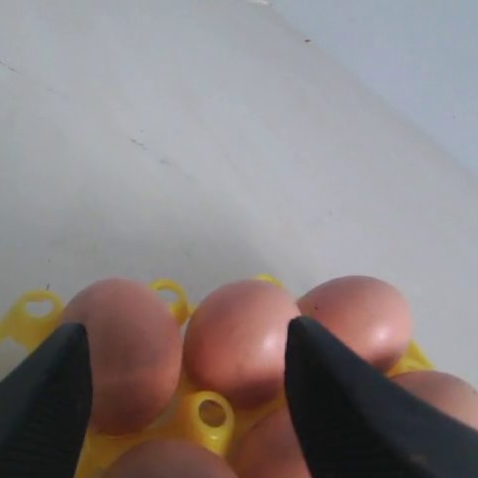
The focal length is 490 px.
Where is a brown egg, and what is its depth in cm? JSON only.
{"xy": [129, 324], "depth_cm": 14.6}
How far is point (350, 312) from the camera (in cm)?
18.8
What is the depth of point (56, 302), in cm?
17.5
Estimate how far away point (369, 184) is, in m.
0.42
